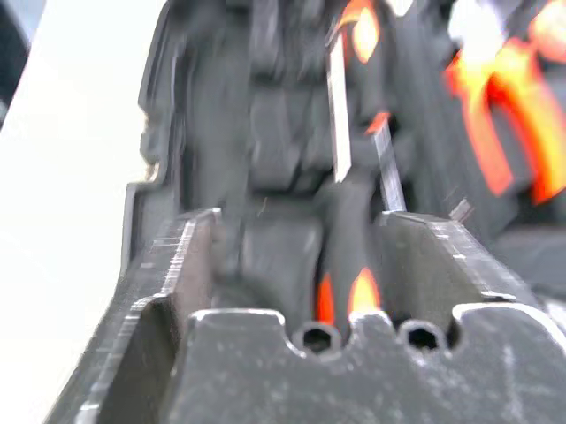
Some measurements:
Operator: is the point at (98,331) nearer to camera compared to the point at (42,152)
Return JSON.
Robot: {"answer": true}
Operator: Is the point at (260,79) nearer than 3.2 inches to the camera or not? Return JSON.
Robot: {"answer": false}
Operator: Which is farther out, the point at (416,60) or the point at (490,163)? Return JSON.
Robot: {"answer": "point at (416,60)"}
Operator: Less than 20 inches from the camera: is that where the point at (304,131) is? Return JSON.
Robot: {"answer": true}
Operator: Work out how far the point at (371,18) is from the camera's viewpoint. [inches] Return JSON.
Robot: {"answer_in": 7.9}
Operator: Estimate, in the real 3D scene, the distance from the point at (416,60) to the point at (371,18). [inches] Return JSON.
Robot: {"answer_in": 1.4}
